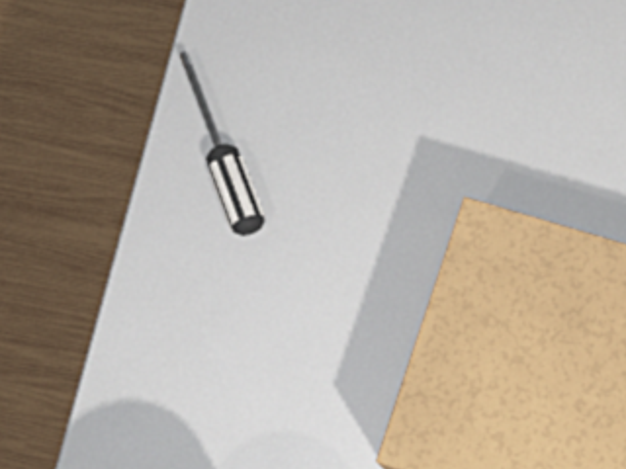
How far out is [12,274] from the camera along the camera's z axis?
1.464m

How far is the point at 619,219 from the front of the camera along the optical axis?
0.564 meters

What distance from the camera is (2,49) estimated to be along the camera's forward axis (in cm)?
157.5

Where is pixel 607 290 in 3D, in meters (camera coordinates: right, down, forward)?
(0.145, 0.027, 0.480)

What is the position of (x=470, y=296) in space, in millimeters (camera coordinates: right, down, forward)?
(78, 30, 489)

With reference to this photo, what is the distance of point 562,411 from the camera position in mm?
466

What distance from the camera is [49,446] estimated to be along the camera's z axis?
1380 millimetres

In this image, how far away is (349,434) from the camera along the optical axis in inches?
21.61

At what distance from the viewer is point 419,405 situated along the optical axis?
476 millimetres

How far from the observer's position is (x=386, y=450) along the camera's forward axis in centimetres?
47.2

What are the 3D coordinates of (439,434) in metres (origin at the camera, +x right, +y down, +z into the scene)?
(0.061, 0.096, 0.471)

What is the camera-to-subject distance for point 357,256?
1.901 ft
